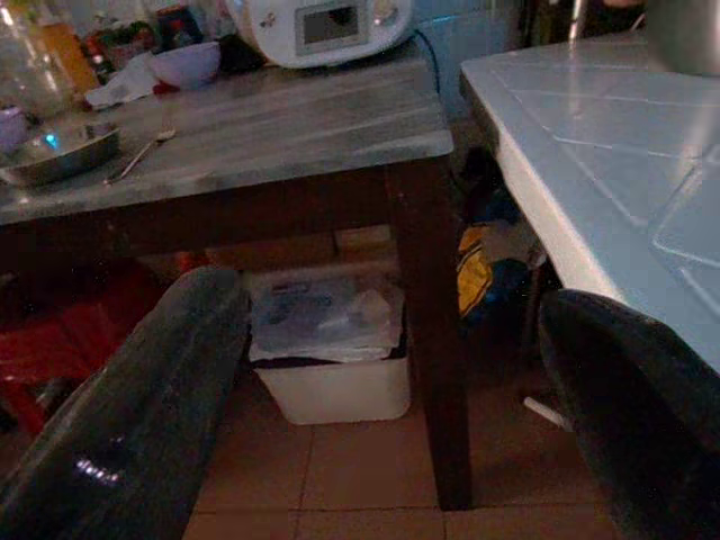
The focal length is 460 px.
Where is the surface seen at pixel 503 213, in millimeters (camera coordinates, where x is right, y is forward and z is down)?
(251, 801, -98)

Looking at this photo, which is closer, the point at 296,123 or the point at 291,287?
the point at 296,123

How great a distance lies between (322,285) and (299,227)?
551 millimetres

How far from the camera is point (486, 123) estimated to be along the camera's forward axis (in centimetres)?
44.7

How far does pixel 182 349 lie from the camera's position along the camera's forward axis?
0.227 feet

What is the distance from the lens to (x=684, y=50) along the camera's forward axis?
397 mm

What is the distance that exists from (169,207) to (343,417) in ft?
2.321

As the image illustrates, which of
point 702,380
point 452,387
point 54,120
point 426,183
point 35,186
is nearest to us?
point 702,380

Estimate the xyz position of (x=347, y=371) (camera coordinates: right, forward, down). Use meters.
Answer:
(-0.028, 0.897, 0.204)

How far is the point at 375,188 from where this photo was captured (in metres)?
0.428

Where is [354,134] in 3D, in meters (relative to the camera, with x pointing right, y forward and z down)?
(-0.006, 0.432, -0.128)

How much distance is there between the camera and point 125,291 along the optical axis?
2.743 feet

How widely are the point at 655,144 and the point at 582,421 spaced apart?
0.285 m

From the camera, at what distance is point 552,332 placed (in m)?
0.096

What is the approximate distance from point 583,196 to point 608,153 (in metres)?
0.065

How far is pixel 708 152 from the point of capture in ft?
0.900

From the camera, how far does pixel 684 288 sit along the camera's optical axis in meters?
0.182

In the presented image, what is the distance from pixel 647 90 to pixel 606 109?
0.058 metres

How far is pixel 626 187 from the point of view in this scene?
25.9 cm

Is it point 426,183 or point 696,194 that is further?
point 426,183

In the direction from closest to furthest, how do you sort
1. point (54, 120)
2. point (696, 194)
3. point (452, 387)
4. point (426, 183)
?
point (696, 194)
point (426, 183)
point (452, 387)
point (54, 120)

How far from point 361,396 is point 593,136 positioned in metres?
0.743

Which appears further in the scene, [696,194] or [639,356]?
[696,194]
